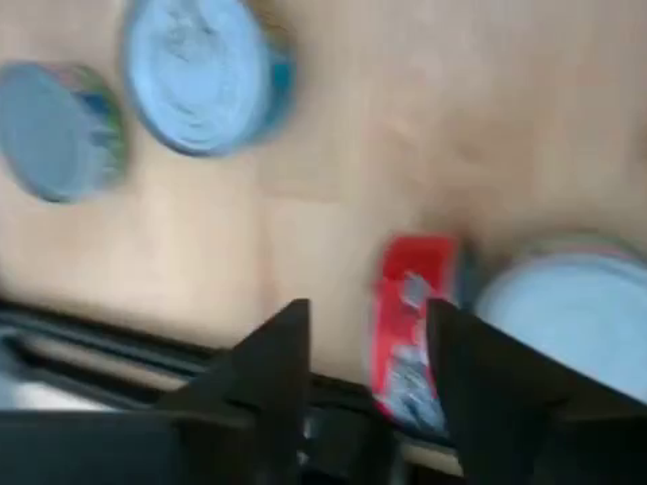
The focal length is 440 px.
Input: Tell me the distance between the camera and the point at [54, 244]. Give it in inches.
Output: 13.6
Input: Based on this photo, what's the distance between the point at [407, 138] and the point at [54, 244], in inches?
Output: 11.5
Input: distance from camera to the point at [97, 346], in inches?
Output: 13.8
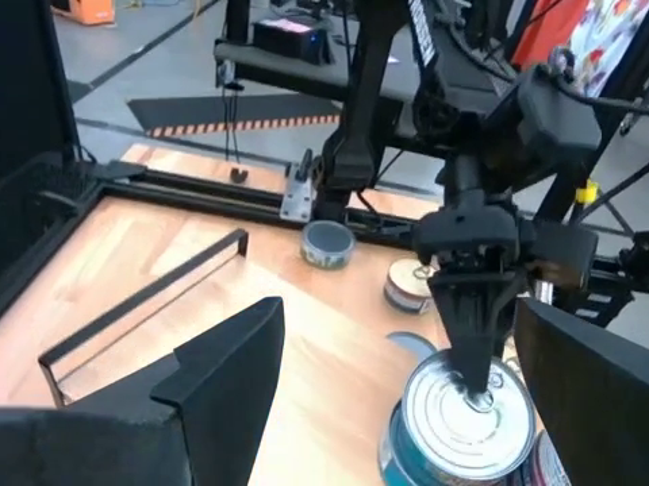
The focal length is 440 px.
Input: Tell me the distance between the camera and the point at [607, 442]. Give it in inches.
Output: 2.7
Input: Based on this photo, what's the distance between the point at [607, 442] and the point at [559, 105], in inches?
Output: 11.4
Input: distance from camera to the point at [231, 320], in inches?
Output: 3.7
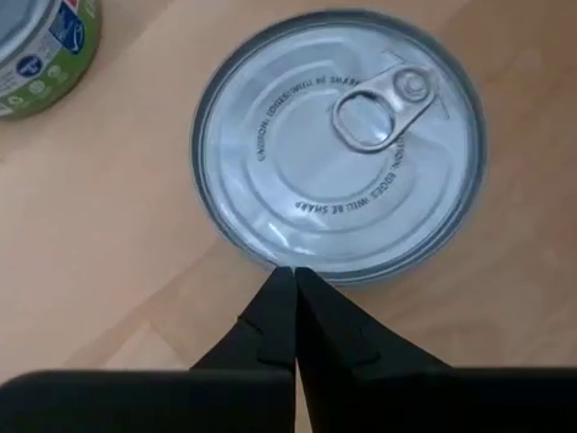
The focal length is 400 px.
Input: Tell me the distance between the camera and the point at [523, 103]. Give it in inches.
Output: 6.0
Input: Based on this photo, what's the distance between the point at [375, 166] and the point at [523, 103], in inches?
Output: 2.8
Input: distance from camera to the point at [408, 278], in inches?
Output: 5.6
